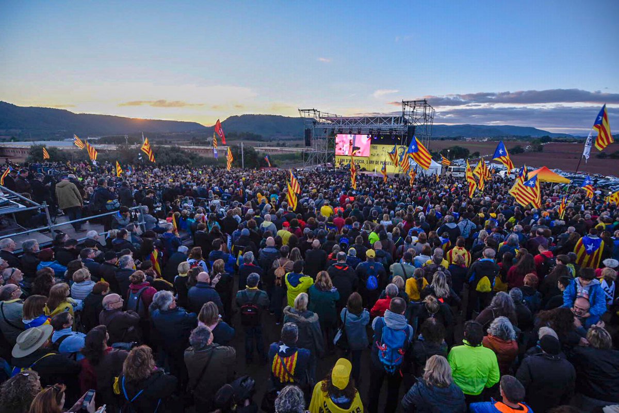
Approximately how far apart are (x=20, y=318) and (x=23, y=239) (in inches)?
226

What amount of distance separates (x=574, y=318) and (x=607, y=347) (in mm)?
659

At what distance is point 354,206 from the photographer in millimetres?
10188

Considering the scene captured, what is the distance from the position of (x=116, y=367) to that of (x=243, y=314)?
5.53ft

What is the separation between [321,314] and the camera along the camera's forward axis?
14.9 feet

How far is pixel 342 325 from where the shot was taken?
12.7ft

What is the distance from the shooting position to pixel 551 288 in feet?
16.0

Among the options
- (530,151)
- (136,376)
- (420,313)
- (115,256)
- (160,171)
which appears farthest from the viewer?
(530,151)

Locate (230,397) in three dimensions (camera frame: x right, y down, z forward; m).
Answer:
(-0.67, 1.62, 2.49)

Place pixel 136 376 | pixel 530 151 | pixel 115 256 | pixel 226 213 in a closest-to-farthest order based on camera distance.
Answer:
pixel 136 376, pixel 115 256, pixel 226 213, pixel 530 151

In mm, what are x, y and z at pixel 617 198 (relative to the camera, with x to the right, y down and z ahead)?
(10993, -286, 10523)

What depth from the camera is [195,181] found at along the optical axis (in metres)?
16.9

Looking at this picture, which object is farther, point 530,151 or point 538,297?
point 530,151

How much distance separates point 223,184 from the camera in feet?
52.3

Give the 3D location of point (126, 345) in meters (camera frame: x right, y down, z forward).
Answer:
(-2.01, 1.52, 3.23)

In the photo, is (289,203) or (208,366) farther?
(289,203)

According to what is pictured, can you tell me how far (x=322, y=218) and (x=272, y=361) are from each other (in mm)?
5325

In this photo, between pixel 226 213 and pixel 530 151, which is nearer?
pixel 226 213

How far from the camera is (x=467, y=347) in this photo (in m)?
2.90

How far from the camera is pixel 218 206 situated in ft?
32.3

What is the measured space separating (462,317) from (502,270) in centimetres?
151

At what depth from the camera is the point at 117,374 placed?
113 inches

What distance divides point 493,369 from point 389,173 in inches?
1418
